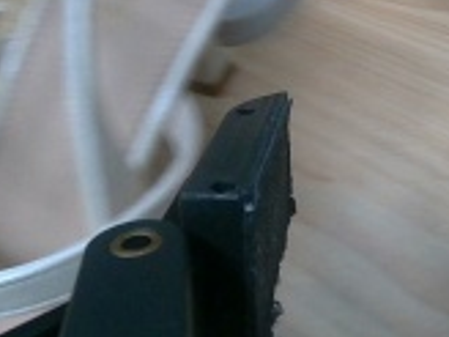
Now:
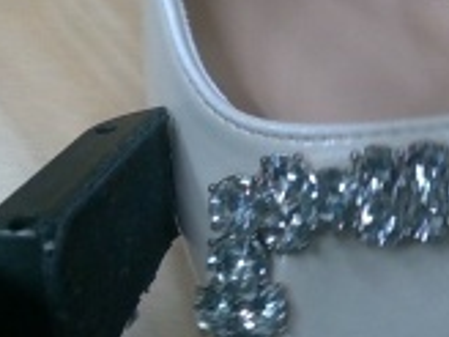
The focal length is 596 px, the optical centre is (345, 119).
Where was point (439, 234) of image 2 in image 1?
out of view
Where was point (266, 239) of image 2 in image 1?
out of view
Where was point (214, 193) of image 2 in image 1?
out of view
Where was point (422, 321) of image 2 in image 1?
out of view
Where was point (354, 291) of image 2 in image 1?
out of view
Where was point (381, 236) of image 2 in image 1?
out of view
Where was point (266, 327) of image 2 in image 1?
out of view
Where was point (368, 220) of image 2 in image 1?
out of view
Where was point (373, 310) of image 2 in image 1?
out of view
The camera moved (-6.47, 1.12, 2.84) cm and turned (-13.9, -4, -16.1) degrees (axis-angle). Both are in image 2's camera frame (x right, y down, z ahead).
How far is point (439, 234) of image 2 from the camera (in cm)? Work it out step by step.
Match in image 1: out of view, so can't triangulate
Estimated depth ~ 9.1 cm
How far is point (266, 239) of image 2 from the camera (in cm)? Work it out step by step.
Match in image 1: out of view, so can't triangulate
Estimated depth ~ 8.9 cm
